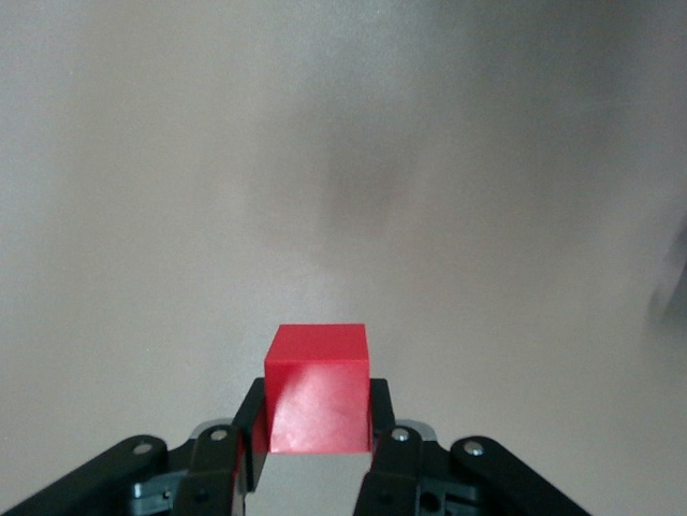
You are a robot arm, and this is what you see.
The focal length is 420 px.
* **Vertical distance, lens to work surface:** 27.8 centimeters
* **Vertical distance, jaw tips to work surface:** 12.9 centimeters
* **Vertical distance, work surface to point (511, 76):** 0.0 centimeters
